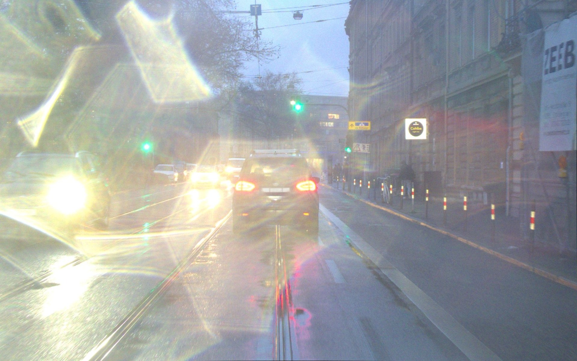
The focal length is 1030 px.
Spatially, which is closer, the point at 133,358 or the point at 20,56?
the point at 133,358

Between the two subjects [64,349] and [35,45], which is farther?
[35,45]

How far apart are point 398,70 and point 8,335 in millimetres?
53858

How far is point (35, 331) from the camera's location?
9133 millimetres

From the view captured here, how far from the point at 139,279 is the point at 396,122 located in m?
49.2

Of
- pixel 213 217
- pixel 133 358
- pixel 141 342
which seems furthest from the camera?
pixel 213 217

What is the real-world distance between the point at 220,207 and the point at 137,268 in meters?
6.65

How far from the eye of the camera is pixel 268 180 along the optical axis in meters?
21.0

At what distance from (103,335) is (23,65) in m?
32.9

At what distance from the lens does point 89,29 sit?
3928 cm

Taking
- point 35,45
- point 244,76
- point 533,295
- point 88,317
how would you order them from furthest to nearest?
1. point 35,45
2. point 244,76
3. point 533,295
4. point 88,317

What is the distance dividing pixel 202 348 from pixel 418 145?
45195 mm

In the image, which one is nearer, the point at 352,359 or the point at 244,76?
the point at 352,359

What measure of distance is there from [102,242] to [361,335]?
1097 centimetres

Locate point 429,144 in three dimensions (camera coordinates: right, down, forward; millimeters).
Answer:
(7031, -1585, 50719)

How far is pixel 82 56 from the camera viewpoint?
38.0 meters

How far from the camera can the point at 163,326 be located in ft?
31.3

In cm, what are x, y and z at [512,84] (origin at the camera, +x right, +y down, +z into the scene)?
(668, -271, 3040)

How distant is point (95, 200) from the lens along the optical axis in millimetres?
19455

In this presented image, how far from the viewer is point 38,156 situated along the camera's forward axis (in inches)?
760

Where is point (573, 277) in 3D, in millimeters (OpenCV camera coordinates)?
(3710, 1287, 13328)

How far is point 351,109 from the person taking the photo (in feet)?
202

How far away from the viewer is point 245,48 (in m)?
28.2
